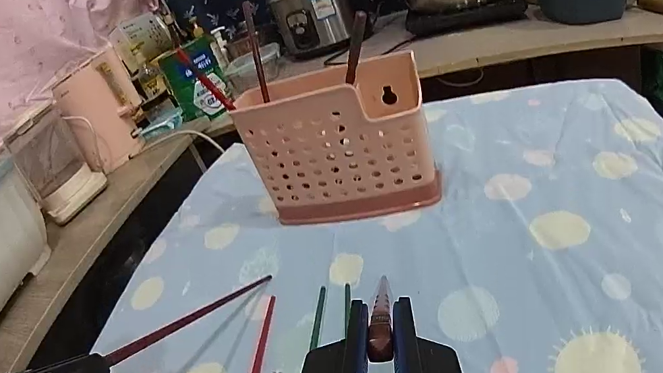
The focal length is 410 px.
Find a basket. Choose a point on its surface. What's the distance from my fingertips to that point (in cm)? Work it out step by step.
Where the fingertips would meet: pixel (384, 325), depth ≈ 12.9 cm
Basket: pixel (336, 151), depth ≈ 38.9 cm
Forward = object depth - fingertip depth = 38.9 - 12.9 = 26.0 cm
Right of the fingertips ≈ -4.4 cm
Down from the fingertips ≈ -9.5 cm
Distance = √(forward² + right² + down²) = √(26.0² + (-4.4)² + (-9.5)²) = 28.0 cm
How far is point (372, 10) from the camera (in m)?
1.214
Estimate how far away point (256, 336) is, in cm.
33.6
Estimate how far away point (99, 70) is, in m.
0.685
